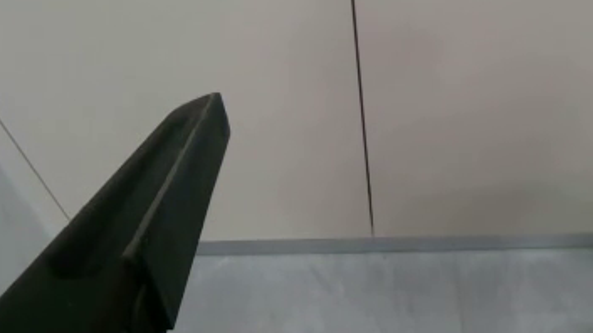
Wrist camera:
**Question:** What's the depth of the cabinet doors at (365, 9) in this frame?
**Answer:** The depth is 44.0 cm.

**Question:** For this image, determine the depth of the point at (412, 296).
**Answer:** Estimated at 71.5 cm.

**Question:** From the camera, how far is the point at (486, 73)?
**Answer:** It's about 47.4 cm away.

